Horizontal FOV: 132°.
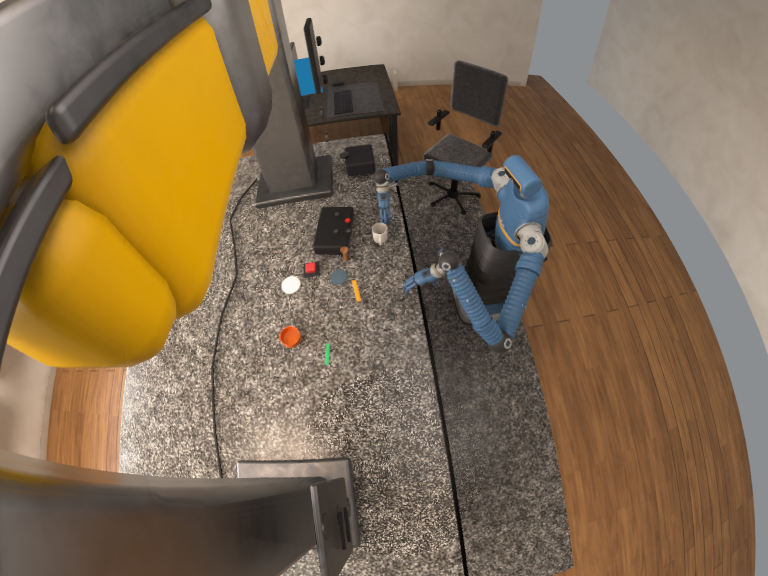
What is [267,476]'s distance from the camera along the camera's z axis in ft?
4.096

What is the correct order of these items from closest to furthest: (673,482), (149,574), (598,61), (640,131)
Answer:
(149,574)
(673,482)
(640,131)
(598,61)

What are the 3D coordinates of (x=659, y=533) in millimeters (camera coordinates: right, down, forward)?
(2215, 1973, 1489)

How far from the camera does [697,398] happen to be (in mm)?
1995

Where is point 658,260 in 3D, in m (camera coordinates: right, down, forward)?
(2.969, -0.297, 2.748)

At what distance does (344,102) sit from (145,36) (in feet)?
9.936

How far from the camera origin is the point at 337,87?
3.142 meters

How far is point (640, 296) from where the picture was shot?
255.7cm

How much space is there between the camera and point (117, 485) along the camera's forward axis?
0.854ft

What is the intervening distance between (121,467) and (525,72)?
6610mm

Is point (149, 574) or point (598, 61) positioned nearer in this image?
point (149, 574)

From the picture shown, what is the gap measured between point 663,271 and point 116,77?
4.086 m

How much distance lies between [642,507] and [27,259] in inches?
128.52

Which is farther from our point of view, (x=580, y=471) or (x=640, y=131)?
(x=640, y=131)

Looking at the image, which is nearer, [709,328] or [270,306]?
[270,306]

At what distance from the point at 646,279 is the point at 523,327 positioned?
5.258 feet

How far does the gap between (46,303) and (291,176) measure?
1948 mm

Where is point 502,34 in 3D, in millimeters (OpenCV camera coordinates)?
(1757, -3758, 3731)

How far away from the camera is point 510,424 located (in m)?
2.116

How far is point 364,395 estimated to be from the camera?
147.7 centimetres

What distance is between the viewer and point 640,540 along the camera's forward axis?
150.4 centimetres

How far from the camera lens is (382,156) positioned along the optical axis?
90.65 inches

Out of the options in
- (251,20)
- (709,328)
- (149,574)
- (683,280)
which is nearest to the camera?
(149,574)
